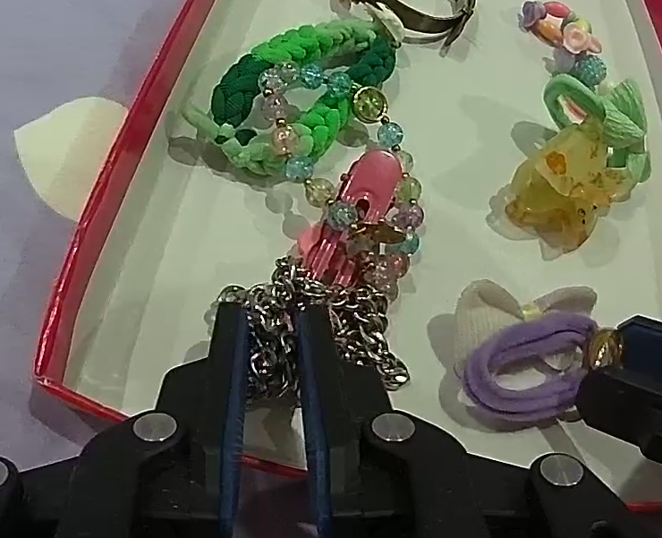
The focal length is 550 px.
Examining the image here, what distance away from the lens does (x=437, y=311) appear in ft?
0.513

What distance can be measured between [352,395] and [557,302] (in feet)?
0.318

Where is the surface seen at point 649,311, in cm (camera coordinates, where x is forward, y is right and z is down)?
(17.7, 11.5, 1.9)

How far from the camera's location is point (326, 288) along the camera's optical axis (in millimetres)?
138

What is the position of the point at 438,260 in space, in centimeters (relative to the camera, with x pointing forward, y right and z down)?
(16.3, 3.2, -0.2)

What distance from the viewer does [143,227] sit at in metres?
0.142

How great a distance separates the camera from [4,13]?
0.147 m

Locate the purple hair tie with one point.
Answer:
(518, 373)

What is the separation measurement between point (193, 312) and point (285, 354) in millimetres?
27

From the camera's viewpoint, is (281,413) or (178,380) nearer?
(178,380)

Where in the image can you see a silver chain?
(347, 337)

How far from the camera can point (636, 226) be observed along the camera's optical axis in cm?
19.2

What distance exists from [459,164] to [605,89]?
0.323 ft

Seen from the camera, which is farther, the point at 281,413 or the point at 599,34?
the point at 599,34

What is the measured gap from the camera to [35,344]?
0.392 ft

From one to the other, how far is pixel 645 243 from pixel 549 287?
0.183ft

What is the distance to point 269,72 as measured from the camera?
0.155 metres

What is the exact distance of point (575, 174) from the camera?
0.162 metres

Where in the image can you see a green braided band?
(295, 81)
